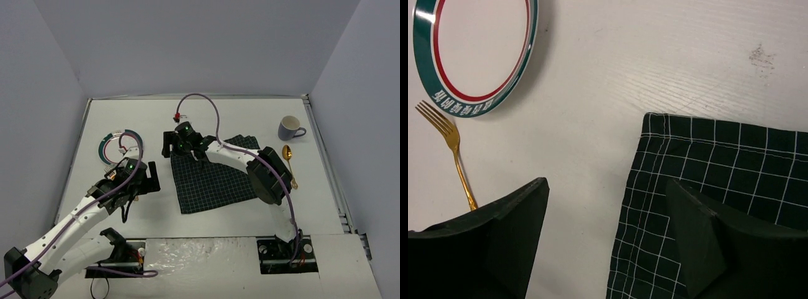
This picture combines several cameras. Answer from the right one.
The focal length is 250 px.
> Is the checked cloth near (720, 187) inside 20 cm of the manipulator's finger tips?
Yes
